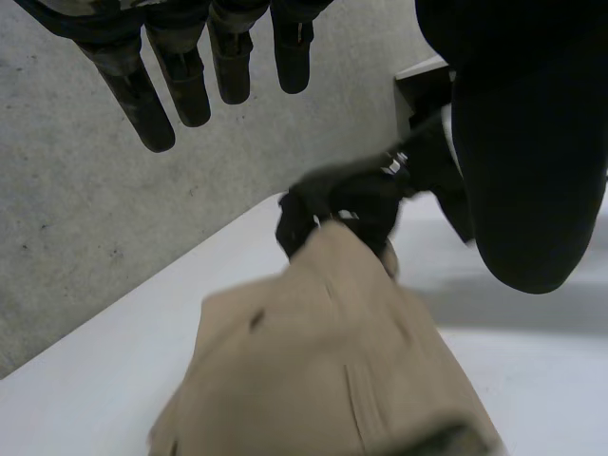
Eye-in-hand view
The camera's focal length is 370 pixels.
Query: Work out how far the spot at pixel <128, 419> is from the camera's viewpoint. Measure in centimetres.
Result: It's about 35.7 cm away.
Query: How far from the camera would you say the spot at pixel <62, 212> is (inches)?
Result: Roughly 23.5 in.
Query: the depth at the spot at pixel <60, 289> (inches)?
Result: Estimated at 23.3 in.
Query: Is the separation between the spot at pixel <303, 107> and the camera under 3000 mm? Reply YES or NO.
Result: YES
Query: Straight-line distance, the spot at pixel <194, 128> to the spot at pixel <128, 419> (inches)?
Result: ~23.8 in
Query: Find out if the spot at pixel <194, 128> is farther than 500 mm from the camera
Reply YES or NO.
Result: YES
